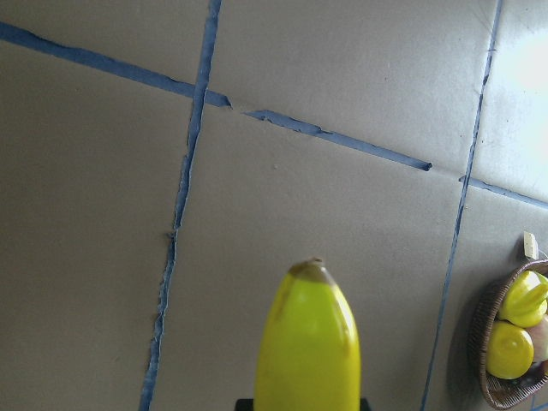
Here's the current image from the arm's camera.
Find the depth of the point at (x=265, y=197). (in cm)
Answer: It's about 35.0 cm away.
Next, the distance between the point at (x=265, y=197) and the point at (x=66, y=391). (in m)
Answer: Straight line: 0.207 m.
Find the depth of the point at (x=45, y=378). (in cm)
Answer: 26.5 cm.
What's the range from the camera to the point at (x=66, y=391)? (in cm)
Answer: Depth: 27.4 cm.
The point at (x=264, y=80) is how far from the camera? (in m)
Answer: Roughly 0.334 m.
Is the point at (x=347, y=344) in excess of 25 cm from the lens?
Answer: Nope
